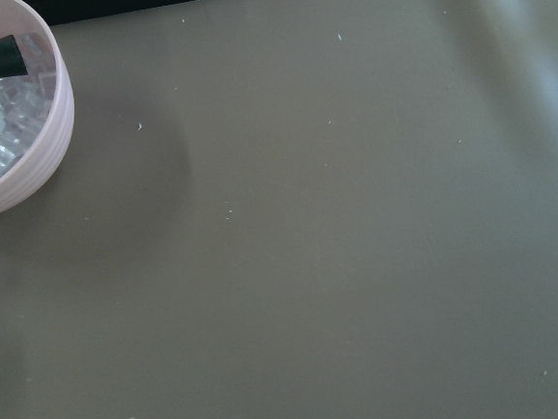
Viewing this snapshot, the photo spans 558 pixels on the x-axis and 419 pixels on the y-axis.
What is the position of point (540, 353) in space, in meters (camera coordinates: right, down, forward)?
(0.216, 0.120, 0.367)

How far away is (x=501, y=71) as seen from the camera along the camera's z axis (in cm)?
44.1

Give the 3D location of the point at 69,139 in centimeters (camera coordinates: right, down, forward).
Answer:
(-17.1, -5.7, 37.0)

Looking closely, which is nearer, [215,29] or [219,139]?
[219,139]

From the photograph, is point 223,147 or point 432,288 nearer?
point 432,288

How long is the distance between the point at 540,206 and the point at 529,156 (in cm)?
4.8

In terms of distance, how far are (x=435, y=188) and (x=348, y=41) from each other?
173mm

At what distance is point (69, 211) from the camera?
40.3cm

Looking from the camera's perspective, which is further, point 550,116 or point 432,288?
point 550,116

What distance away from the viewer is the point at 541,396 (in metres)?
0.36

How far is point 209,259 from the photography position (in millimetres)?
390

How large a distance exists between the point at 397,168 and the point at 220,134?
0.17 meters

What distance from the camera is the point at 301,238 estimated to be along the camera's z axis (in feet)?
1.30

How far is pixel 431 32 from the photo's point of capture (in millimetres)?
454

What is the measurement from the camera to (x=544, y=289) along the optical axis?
38.2 cm

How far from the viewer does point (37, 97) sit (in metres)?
0.38

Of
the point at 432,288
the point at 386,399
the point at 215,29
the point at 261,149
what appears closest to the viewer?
the point at 386,399

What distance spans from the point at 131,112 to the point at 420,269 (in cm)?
30.3

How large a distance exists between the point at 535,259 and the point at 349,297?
6.60 inches

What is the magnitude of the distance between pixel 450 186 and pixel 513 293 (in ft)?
0.35

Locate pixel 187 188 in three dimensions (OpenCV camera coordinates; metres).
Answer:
(-0.083, -0.019, 0.408)

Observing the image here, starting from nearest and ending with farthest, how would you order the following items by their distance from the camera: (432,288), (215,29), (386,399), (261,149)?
1. (386,399)
2. (432,288)
3. (261,149)
4. (215,29)

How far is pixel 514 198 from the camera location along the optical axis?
40.5 centimetres
